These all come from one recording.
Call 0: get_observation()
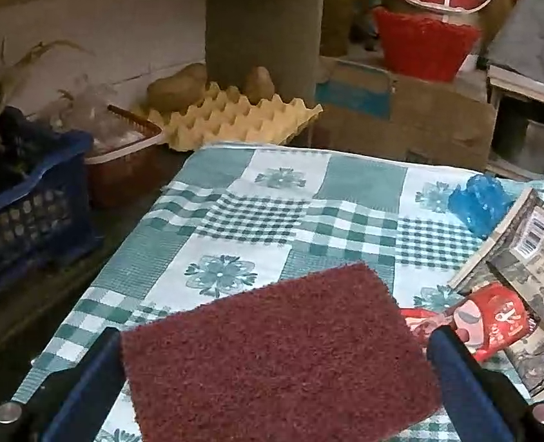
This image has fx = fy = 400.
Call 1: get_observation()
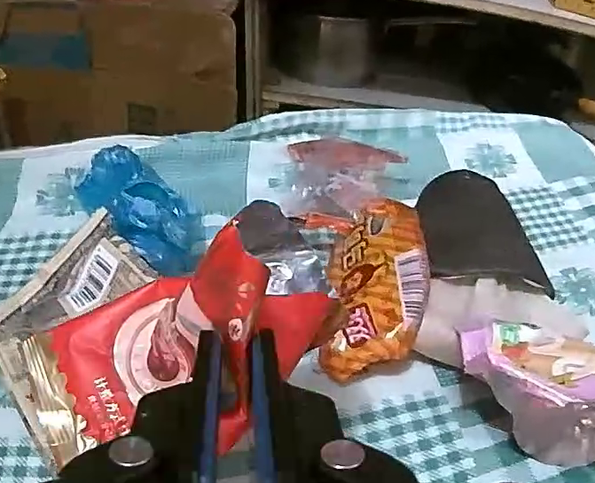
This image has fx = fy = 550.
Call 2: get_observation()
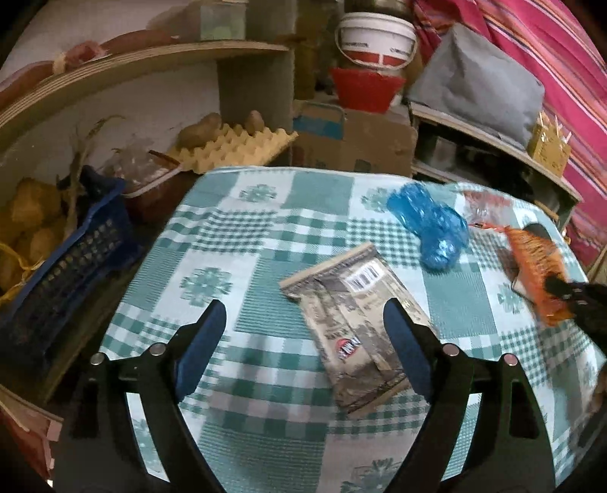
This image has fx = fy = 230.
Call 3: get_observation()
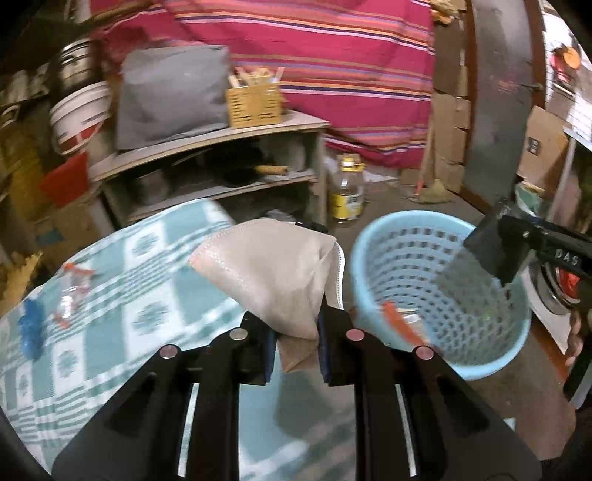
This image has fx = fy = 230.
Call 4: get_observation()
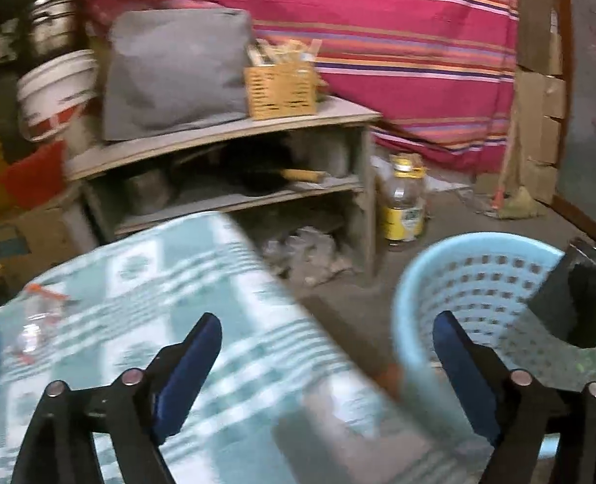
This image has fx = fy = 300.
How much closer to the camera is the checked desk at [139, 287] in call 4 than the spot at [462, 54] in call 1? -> 645 mm
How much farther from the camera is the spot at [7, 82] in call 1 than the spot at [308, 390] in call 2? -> 551 mm
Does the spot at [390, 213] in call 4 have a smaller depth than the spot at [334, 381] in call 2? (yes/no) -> no
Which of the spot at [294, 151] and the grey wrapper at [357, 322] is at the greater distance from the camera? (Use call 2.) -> the spot at [294, 151]
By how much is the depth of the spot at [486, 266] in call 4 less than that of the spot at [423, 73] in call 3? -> 668 mm
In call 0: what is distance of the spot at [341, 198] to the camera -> 362 mm
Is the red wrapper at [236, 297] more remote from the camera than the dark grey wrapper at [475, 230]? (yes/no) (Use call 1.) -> no
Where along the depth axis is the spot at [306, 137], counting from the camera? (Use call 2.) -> 653 mm
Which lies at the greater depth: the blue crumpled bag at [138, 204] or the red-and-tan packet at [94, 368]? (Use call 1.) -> the blue crumpled bag
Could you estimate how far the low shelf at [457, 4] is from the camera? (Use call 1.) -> 674 mm
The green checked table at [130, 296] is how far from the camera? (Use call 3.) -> 235 mm
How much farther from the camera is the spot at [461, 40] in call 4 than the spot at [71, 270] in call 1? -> 677 mm
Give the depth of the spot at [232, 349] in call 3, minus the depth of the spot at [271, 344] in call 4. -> -170 mm
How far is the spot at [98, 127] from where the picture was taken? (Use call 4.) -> 767 mm
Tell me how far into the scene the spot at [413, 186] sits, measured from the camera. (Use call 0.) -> 383 mm
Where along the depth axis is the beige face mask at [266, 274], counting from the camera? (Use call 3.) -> 90 mm
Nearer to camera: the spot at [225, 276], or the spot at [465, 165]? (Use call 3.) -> the spot at [225, 276]
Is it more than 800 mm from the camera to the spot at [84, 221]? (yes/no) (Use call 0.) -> no
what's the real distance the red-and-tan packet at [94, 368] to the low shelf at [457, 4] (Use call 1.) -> 697 mm
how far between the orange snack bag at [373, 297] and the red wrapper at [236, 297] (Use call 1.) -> 137 mm
